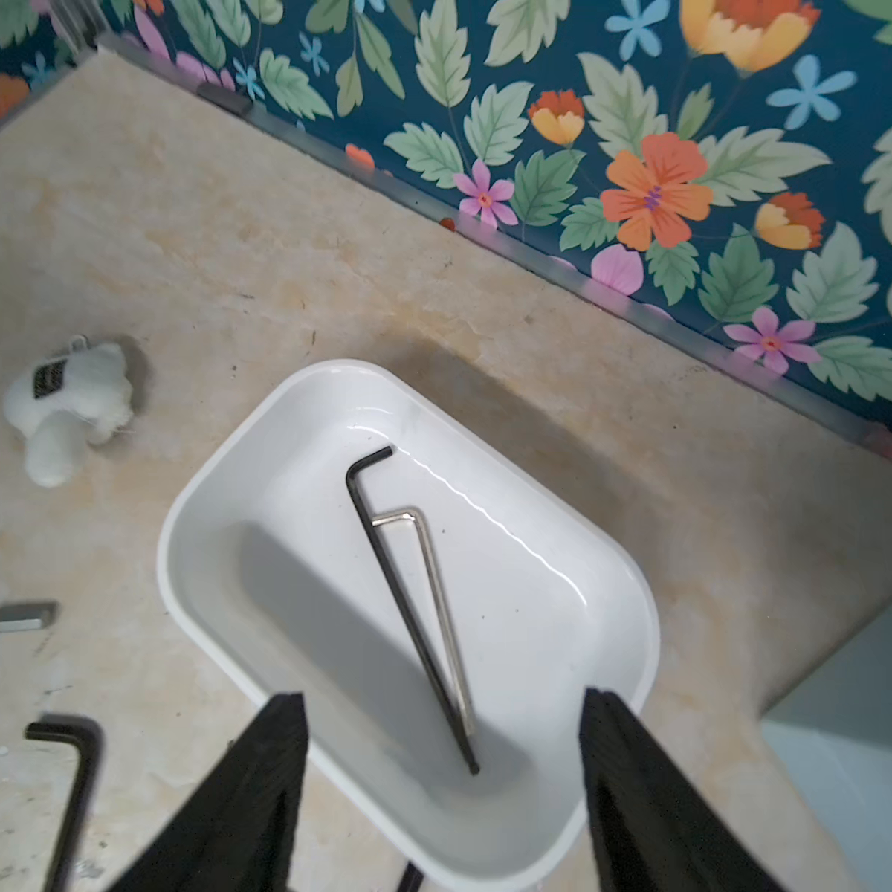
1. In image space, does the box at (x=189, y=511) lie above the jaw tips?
yes
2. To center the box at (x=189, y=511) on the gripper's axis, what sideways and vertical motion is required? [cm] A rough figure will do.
12 centimetres left, then 6 centimetres down
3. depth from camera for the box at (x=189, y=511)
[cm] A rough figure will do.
26 centimetres
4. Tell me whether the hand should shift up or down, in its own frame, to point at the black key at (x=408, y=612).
down
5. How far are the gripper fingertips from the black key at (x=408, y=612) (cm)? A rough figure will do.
20 centimetres
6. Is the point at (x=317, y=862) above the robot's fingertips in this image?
no
